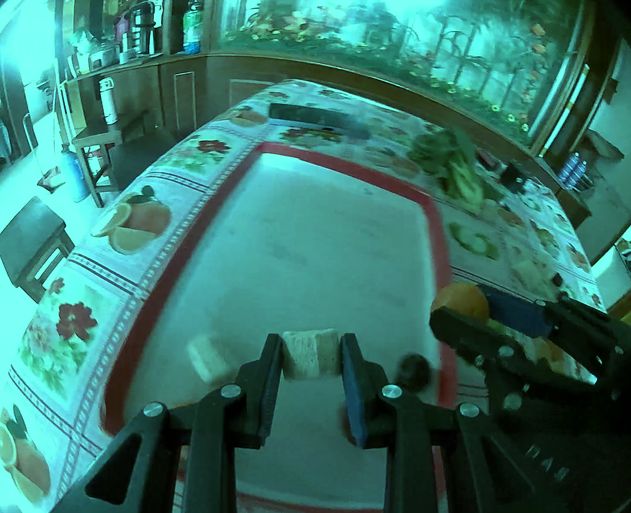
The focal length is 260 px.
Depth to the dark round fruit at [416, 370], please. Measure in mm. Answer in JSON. {"answer_mm": 151}
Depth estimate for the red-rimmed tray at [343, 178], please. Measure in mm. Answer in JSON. {"answer_mm": 281}
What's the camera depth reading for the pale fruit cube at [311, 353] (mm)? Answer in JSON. {"answer_mm": 105}
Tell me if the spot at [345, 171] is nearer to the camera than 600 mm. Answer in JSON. {"answer": true}
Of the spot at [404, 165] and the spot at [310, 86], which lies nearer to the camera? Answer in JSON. {"answer": "spot at [404, 165]"}
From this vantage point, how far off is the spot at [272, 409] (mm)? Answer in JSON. {"answer_mm": 77}
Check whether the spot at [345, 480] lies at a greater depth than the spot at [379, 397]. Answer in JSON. {"answer": true}
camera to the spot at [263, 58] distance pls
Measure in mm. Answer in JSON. {"answer_mm": 933}
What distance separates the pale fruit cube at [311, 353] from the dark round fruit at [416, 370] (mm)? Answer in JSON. {"answer_mm": 88}
